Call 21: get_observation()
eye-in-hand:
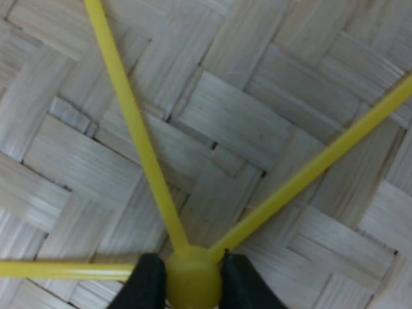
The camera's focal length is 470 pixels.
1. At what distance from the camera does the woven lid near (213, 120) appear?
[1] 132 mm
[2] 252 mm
[1] 132 mm
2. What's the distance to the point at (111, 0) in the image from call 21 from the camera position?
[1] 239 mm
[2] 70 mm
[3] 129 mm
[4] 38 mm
[3] 129 mm
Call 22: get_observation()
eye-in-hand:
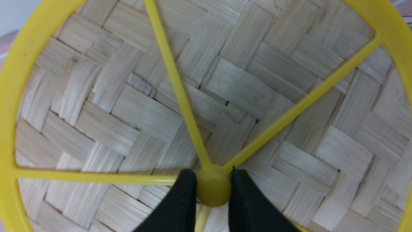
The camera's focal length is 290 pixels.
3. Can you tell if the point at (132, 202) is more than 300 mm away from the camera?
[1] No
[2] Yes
[1] No
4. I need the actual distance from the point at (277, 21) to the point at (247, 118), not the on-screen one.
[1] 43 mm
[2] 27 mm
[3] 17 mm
[1] 43 mm
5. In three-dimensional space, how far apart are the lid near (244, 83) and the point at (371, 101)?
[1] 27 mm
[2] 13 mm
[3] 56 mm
[3] 56 mm
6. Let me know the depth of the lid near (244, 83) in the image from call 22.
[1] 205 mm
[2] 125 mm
[2] 125 mm
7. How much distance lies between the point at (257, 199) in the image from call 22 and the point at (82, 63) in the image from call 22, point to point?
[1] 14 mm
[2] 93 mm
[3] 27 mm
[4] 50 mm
[2] 93 mm
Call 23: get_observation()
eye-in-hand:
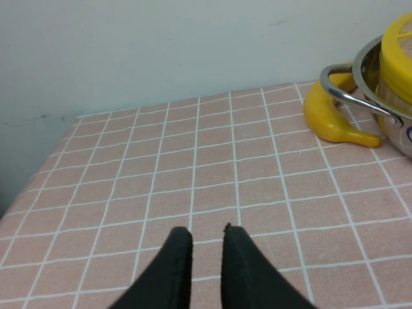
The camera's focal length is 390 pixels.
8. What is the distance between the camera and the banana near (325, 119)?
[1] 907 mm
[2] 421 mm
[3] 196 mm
[2] 421 mm
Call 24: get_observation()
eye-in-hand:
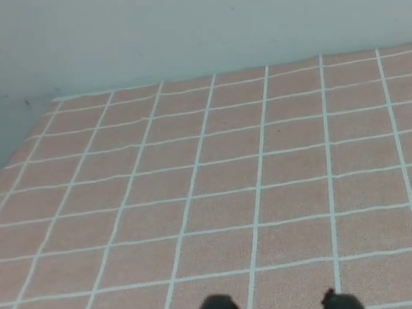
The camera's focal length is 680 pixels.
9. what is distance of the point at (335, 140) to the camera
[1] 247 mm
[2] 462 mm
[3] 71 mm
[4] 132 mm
[2] 462 mm
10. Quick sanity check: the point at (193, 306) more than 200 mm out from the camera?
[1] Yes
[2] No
[1] Yes
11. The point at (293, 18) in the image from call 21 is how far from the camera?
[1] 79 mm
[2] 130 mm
[2] 130 mm
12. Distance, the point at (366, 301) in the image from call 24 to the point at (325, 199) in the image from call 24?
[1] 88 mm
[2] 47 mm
[1] 88 mm
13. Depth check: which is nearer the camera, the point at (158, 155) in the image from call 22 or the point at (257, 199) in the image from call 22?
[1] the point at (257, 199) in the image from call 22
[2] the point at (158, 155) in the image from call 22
[1] the point at (257, 199) in the image from call 22
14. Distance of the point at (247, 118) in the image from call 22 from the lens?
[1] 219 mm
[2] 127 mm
[2] 127 mm
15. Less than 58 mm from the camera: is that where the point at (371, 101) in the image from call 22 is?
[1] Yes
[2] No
[2] No
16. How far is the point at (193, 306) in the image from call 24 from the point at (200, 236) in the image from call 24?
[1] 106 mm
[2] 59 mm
[2] 59 mm
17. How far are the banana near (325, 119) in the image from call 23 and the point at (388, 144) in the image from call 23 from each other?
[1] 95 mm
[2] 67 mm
[2] 67 mm
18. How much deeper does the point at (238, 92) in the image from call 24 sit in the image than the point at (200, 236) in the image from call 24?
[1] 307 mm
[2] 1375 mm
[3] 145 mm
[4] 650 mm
[3] 145 mm
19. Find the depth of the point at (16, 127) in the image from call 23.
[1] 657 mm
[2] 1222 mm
[1] 657 mm
